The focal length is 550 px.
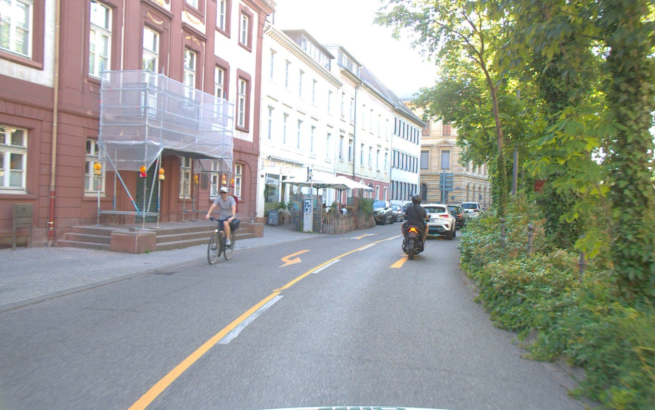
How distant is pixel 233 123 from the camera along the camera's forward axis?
85.4ft

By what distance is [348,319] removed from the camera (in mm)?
7230

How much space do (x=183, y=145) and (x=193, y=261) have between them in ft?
17.3

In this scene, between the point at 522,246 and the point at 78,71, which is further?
the point at 78,71

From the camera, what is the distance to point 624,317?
15.4 feet

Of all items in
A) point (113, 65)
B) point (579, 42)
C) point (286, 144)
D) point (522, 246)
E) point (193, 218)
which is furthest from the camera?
point (286, 144)

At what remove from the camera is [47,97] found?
14911 mm

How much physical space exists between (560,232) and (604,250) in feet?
15.5

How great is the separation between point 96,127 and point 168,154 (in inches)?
136

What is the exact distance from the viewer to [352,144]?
4804 centimetres

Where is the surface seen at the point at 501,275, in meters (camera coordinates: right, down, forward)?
(2.57, 0.99, 8.13)

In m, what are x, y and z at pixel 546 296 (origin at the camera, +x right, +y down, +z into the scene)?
(2.86, 1.13, 7.17)

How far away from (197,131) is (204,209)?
154 inches

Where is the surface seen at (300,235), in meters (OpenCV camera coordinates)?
(-1.21, 1.32, 24.90)

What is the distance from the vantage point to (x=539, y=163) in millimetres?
5923

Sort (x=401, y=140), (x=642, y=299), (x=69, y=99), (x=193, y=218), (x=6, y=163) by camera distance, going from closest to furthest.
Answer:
(x=642, y=299)
(x=6, y=163)
(x=69, y=99)
(x=193, y=218)
(x=401, y=140)

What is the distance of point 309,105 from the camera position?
1459 inches

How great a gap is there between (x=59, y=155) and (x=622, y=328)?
14786 mm

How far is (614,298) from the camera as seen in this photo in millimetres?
5546

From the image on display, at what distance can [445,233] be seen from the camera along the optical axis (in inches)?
928

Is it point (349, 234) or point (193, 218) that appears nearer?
point (193, 218)

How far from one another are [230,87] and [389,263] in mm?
14827

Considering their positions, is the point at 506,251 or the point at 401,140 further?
the point at 401,140
